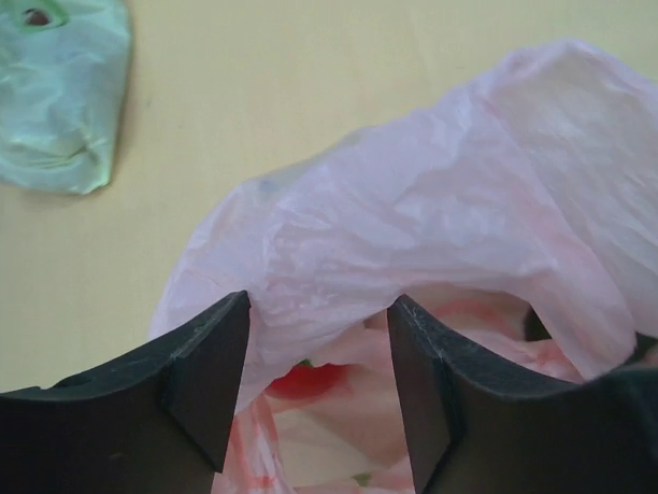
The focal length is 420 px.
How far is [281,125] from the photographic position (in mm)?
341

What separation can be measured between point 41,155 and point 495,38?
38.7 centimetres

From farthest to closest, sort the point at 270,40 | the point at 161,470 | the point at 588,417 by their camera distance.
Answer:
the point at 270,40
the point at 161,470
the point at 588,417

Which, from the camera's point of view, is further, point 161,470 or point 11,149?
point 11,149

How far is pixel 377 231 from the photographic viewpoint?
0.155m

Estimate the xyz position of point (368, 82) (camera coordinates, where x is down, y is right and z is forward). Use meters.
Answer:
(-0.123, 0.029, 0.316)

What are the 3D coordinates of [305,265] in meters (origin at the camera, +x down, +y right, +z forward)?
(0.007, -0.008, 0.150)

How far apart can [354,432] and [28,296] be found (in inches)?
14.58

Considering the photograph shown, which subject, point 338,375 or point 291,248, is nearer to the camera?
point 291,248

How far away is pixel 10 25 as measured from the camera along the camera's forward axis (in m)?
0.383

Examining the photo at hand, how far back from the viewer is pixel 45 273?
1.398 feet

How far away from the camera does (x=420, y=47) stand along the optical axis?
0.998ft

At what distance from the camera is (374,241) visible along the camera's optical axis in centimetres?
15.4

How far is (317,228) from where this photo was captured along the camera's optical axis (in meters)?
0.155

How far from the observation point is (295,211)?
0.159m

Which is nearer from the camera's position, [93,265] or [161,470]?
[161,470]

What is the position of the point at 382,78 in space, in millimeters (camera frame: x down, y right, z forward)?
(-125, 39, 312)

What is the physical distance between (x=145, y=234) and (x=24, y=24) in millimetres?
224

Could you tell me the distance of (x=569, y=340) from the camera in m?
0.177

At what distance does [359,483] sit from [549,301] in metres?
0.169

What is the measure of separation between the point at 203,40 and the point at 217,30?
1.7 centimetres

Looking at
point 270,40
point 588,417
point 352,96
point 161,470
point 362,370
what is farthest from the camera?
point 270,40

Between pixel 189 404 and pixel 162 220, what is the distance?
1.027 feet
